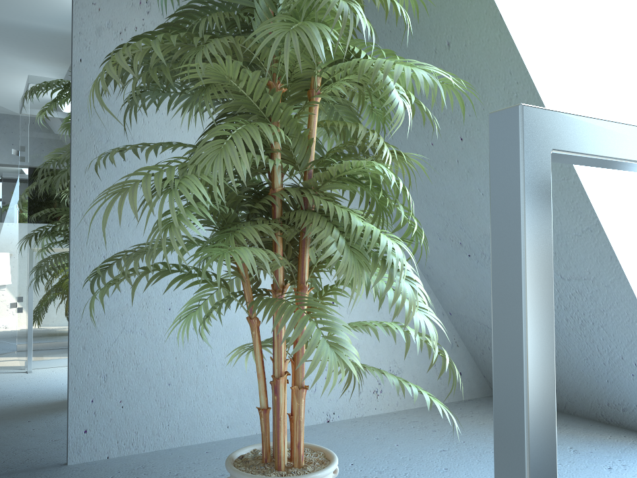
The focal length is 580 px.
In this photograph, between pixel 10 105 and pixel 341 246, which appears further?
pixel 10 105

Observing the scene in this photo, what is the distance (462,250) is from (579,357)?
678 mm

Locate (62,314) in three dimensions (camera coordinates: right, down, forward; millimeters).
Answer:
(-967, 287, 2206)

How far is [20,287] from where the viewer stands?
7.01 feet

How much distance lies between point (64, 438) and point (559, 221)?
2021mm

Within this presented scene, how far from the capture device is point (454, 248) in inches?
108

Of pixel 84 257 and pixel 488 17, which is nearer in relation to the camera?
pixel 488 17

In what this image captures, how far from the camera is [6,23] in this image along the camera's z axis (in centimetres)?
214

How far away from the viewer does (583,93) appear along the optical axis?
202cm

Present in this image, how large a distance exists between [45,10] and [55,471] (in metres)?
1.72

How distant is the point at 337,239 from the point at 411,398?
1.96 meters

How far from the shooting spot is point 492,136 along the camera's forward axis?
41cm

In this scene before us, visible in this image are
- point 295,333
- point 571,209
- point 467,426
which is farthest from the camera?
point 467,426

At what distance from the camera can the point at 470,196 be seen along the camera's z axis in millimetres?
2444

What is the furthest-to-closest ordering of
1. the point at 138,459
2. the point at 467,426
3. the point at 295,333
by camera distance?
the point at 467,426 → the point at 138,459 → the point at 295,333

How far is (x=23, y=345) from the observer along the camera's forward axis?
2134mm

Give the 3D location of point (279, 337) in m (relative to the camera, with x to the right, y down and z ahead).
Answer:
(-0.10, 0.24, 1.43)

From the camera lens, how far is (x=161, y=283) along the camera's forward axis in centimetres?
238

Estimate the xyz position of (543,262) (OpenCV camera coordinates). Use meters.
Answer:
(0.15, 0.02, 0.39)

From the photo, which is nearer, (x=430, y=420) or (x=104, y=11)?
(x=104, y=11)

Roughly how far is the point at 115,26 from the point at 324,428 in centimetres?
193

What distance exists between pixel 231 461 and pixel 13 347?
3.67 ft

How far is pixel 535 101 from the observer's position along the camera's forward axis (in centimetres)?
194
